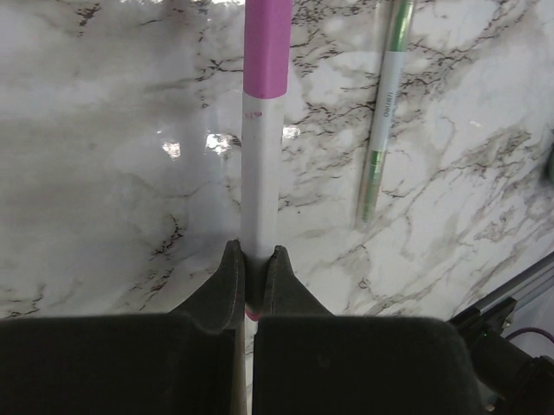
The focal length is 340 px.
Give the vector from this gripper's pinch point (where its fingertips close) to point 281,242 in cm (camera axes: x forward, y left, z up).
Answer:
(3.2, -0.8, 0.2)

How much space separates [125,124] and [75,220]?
3.9cm

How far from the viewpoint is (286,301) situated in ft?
0.278

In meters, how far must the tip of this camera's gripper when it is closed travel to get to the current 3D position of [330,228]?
0.061

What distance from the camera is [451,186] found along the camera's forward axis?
25.4 centimetres

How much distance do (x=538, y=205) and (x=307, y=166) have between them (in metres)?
0.355

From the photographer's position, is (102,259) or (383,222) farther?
(383,222)

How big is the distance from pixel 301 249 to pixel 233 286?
0.326ft

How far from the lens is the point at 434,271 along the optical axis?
30.4 cm

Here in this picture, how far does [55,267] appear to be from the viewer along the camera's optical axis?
12.2cm

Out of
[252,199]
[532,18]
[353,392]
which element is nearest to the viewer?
[353,392]

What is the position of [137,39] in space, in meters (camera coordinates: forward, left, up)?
(0.106, 0.045, 0.055)

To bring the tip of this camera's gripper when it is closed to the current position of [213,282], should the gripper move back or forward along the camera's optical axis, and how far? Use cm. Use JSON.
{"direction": "back", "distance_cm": 5.0}

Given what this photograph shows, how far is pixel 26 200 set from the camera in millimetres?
108

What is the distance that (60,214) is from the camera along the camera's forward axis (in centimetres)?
11.6

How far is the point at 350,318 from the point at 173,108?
0.110 meters

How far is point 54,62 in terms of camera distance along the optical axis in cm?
9.8

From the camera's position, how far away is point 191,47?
11.6cm

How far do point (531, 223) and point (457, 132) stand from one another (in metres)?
0.250

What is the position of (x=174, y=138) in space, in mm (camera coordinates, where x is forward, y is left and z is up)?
(126, 39, 27)

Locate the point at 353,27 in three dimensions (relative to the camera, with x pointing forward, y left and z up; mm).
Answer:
(148, -33, 81)

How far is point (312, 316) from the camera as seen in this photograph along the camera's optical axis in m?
0.034

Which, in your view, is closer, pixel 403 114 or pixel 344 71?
pixel 344 71

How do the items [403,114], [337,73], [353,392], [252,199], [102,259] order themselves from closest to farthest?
1. [353,392]
2. [252,199]
3. [102,259]
4. [337,73]
5. [403,114]

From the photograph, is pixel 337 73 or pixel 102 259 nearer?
pixel 102 259

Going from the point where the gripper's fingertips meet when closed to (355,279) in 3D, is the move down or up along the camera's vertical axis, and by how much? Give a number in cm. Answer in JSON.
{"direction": "down", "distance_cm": 2.9}

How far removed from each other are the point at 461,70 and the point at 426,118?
0.119ft
